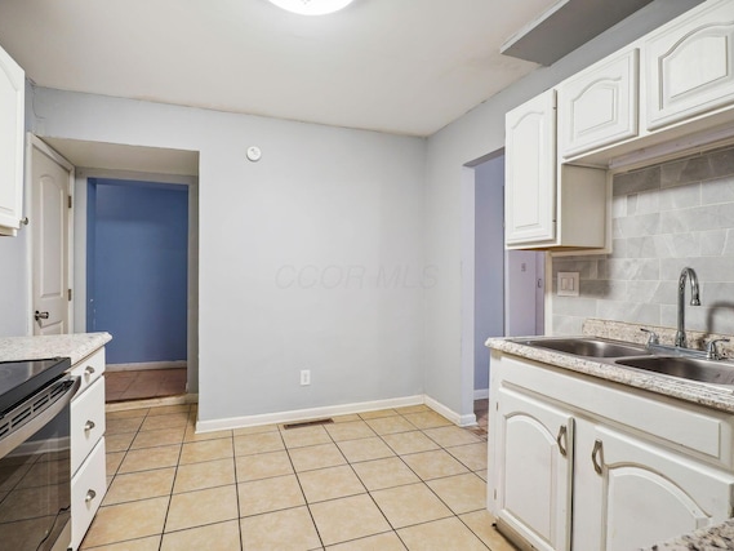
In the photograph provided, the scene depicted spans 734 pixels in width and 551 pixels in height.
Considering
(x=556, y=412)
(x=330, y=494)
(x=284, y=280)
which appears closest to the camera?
(x=556, y=412)

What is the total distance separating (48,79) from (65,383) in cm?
213

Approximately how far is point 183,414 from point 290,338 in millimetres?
1102

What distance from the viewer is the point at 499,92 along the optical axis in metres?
2.66

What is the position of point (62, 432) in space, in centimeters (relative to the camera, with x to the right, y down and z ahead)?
(-106, 55, 135)

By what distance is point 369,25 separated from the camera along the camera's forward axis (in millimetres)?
1933

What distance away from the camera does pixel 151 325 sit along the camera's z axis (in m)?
4.69

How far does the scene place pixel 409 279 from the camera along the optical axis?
3.48 meters

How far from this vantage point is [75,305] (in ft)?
10.7

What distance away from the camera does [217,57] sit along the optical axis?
86.4 inches

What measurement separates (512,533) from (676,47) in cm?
196

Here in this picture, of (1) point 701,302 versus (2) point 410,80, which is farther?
(2) point 410,80

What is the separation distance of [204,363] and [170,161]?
1.64 meters

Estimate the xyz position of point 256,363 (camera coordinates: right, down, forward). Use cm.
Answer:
(-85, 67, 300)

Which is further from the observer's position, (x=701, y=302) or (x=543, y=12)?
(x=543, y=12)

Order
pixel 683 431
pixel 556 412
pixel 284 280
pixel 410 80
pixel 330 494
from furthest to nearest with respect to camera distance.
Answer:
pixel 284 280, pixel 410 80, pixel 330 494, pixel 556 412, pixel 683 431

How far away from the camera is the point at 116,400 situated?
332 centimetres

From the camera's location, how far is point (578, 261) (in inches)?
82.1

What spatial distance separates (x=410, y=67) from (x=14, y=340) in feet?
8.10

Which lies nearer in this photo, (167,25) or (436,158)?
(167,25)

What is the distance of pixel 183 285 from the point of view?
4.85 metres

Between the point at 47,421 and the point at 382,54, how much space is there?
2222mm

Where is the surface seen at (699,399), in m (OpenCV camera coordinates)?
(0.85, 0.32, 1.05)
